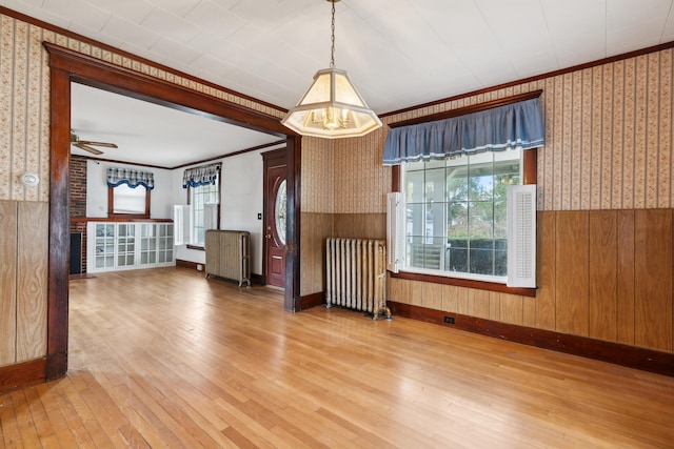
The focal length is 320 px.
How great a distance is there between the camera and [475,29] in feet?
7.88

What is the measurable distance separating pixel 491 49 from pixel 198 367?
3.52 m

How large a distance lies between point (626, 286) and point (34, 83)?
4879mm

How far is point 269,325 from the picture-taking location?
3.63 m

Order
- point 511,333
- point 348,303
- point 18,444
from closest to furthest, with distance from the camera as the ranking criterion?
point 18,444, point 511,333, point 348,303

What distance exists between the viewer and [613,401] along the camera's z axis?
2150 mm

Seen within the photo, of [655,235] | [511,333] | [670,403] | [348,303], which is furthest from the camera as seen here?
[348,303]

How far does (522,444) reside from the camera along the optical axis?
172 centimetres

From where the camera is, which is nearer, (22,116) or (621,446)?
(621,446)

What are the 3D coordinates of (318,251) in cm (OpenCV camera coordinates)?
(-26, 39, 454)

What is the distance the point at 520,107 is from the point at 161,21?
10.5 ft

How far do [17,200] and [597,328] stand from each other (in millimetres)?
4680

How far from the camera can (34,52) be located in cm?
233

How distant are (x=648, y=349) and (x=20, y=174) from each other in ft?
16.2

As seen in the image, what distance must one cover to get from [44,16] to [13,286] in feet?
6.30

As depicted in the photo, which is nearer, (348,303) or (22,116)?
(22,116)

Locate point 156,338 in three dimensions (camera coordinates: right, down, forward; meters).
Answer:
(-1.77, 1.11, 3.16)

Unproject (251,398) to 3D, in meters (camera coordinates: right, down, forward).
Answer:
(-0.57, 1.15, 2.13)

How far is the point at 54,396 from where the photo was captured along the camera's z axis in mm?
2131

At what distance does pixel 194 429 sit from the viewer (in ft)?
5.92

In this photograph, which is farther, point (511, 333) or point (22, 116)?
point (511, 333)

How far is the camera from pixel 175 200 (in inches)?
326

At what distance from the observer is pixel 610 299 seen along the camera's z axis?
2773 mm
